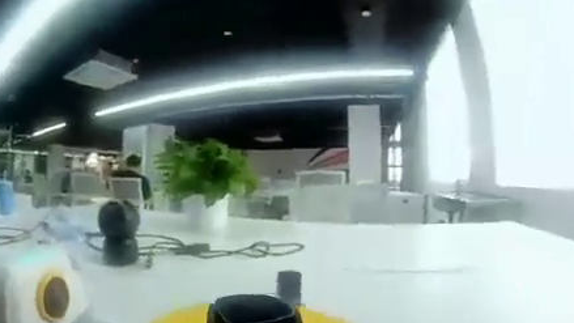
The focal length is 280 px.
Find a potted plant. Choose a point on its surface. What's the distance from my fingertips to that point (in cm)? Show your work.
Where the fingertips would meet: at (289, 289), depth ≈ 12.8 cm
Potted plant: at (208, 173), depth ≈ 88.8 cm
Forward = object depth − fingertip depth = 88.8 − 12.8 = 76.0 cm
Right of the fingertips ≈ -19.9 cm
Down from the fingertips ≈ -6.5 cm
Straight-line distance = √(forward² + right² + down²) = √(76.0² + (-19.9)² + (-6.5)²) = 78.8 cm
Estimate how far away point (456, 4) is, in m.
2.022
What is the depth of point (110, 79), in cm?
358.5
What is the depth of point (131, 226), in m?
0.529
